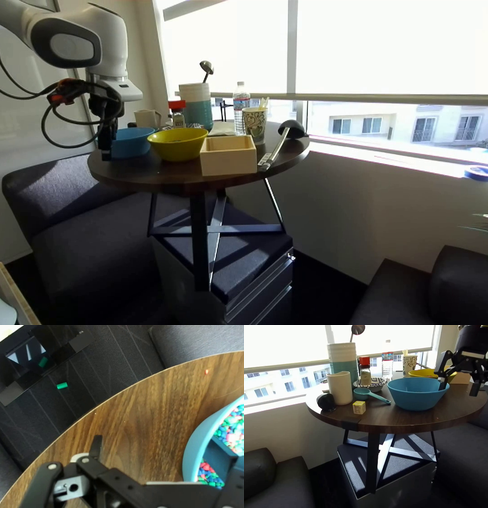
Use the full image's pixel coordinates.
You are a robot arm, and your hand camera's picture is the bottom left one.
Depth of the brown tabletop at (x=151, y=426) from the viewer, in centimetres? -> 20.0
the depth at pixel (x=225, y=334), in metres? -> 0.925
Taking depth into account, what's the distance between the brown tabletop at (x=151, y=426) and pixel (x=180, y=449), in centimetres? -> 4.4
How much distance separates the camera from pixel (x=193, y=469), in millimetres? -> 165
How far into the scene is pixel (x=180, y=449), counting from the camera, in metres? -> 0.210
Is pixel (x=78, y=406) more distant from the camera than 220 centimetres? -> No
